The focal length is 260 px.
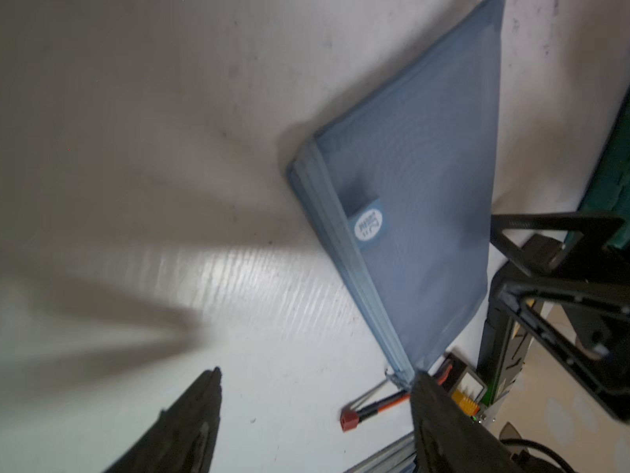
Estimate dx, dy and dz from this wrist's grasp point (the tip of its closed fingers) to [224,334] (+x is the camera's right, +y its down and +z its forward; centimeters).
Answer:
(-3.9, -1.1, 1.7)

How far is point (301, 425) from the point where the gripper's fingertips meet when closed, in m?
0.097

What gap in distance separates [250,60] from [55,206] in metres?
0.065

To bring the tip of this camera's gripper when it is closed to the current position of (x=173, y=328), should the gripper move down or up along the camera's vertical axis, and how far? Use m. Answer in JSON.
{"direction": "up", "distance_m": 0.018}

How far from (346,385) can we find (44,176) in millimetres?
182

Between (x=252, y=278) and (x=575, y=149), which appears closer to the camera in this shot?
(x=252, y=278)

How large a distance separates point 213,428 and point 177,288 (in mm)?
47

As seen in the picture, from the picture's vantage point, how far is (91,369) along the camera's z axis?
0.088m

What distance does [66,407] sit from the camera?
88 mm

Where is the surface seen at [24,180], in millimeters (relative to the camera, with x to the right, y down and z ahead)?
(-70, -13, 64)

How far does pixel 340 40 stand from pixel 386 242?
0.089m

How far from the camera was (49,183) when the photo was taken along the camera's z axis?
0.218ft

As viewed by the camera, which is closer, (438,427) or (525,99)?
(438,427)

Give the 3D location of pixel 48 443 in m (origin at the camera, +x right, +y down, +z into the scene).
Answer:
(-0.090, 0.065, 0.089)

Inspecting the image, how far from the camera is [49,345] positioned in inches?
3.12

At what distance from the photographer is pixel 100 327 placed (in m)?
0.085

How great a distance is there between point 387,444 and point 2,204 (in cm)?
32.9

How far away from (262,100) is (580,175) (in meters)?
0.392

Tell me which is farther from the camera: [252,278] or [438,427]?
[252,278]

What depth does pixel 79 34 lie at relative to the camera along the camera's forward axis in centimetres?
6.0

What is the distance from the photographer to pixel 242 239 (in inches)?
3.95

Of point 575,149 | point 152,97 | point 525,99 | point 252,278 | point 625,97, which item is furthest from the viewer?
point 625,97

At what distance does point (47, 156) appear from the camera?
2.54 inches

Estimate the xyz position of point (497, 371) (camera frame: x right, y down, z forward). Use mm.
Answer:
(229, 158, 332)

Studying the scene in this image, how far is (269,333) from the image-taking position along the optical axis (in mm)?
126

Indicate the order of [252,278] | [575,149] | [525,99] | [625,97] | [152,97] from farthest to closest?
[625,97], [575,149], [525,99], [252,278], [152,97]

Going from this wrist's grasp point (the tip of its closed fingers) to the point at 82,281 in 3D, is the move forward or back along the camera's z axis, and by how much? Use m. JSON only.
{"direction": "back", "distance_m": 0.018}
